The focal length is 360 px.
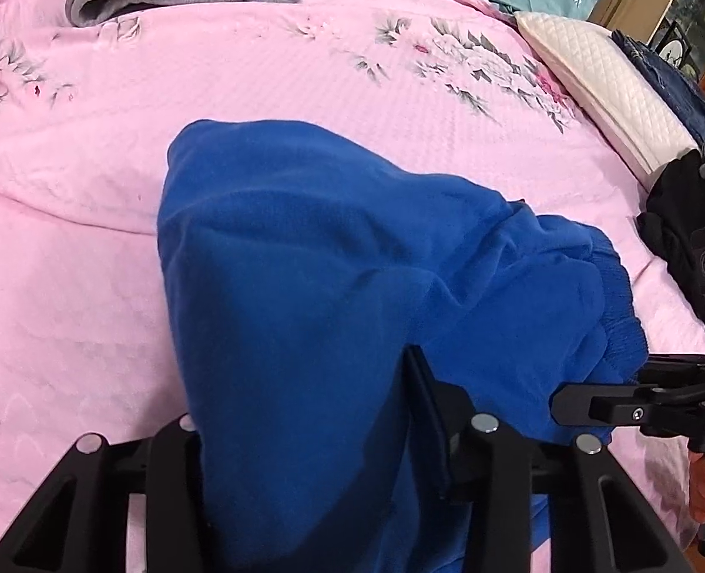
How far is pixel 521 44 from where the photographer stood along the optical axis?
46.6 centimetres

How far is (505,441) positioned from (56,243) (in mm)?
203

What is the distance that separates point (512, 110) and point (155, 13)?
0.372 meters

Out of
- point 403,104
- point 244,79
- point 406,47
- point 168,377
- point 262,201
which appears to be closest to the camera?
point 262,201

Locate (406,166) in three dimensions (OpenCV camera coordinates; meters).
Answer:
(0.037, -0.080, 0.232)

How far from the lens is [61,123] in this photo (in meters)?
0.166

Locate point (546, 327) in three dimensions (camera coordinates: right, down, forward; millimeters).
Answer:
(79, 18, 132)

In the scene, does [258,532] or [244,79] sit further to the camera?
[244,79]

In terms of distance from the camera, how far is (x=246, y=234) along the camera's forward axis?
10.3 centimetres

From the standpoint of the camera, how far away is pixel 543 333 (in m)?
0.131

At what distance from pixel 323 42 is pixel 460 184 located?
0.238 m

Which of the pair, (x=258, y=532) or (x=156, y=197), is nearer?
(x=258, y=532)

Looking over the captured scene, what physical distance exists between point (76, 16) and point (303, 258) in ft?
1.073

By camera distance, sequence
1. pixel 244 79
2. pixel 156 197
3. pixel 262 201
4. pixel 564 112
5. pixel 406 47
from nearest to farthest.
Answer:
pixel 262 201 < pixel 156 197 < pixel 244 79 < pixel 406 47 < pixel 564 112

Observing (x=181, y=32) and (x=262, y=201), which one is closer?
(x=262, y=201)

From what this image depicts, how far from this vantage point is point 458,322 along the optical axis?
12.7cm

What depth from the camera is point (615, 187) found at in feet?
1.152

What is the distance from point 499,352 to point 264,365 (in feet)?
0.285

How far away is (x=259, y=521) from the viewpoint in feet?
0.215

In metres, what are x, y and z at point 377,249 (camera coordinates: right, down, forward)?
(0.008, -0.012, 0.116)

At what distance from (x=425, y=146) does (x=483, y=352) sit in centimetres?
17.8

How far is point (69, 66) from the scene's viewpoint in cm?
18.5

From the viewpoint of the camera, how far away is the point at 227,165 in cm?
12.4
